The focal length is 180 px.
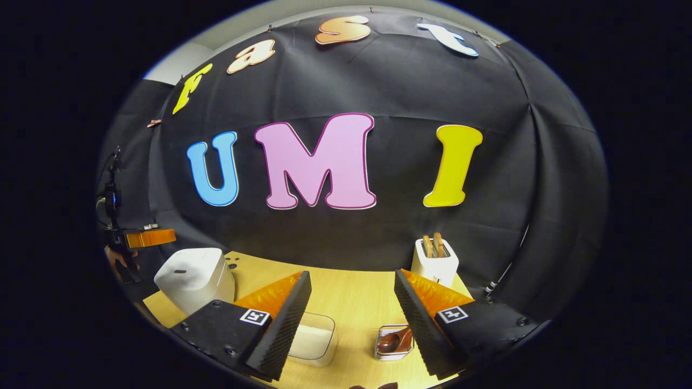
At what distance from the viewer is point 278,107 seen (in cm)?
41.7

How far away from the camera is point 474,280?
50.1 centimetres

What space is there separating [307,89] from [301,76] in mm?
62

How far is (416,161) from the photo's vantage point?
0.446 meters

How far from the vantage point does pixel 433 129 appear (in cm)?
39.8

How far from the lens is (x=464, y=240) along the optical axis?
0.517 metres

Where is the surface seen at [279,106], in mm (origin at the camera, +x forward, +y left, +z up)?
(417, 204, 314)

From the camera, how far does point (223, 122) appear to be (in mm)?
427

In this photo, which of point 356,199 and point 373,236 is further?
point 373,236

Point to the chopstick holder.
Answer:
(393, 342)

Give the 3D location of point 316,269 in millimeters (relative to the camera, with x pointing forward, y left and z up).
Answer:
(656, 129, -333)

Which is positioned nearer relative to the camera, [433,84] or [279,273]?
[433,84]

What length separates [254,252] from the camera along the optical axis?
0.695 meters

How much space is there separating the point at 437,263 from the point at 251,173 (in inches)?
25.67

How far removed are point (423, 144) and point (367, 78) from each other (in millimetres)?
267

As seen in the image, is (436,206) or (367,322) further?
(436,206)

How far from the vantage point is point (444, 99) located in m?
0.355

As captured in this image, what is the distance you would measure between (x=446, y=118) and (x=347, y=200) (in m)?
0.400
